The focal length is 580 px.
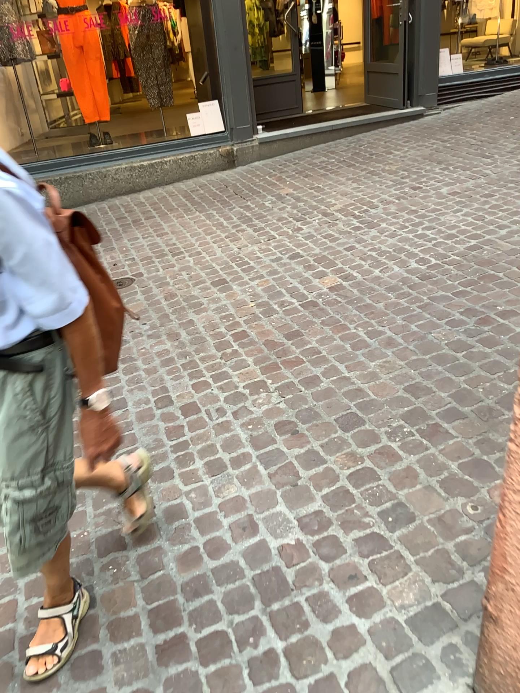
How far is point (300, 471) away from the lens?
1.98 m

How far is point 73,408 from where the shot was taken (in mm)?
1256

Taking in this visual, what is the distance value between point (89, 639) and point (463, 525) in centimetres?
108

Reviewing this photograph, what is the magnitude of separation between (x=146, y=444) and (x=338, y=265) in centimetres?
177

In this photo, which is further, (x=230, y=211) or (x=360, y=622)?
(x=230, y=211)

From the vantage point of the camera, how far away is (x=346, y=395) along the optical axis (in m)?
2.32

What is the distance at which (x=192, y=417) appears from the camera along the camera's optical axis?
2.37 metres

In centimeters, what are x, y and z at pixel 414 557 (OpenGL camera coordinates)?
(43, -60, -159)

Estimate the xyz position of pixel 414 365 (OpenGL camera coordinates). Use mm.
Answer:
(653, -111, -2424)

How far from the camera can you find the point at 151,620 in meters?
1.55

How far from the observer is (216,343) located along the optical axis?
9.47ft

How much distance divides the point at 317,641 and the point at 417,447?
778mm

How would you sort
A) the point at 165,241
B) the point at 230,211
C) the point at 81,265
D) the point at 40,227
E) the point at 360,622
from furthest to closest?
1. the point at 230,211
2. the point at 165,241
3. the point at 360,622
4. the point at 81,265
5. the point at 40,227

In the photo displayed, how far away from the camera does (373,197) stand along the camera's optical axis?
14.8 ft

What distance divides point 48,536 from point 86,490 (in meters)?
0.72

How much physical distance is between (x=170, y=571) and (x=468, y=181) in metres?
3.90

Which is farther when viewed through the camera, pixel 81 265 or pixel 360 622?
pixel 360 622

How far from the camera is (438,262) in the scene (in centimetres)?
329

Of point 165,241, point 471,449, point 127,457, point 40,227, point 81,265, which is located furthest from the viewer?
point 165,241

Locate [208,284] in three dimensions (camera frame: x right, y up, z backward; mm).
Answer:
(-311, 339, -3574)

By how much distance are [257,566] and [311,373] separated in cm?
101

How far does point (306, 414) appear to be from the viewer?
226 centimetres

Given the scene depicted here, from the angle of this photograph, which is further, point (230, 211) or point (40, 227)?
point (230, 211)
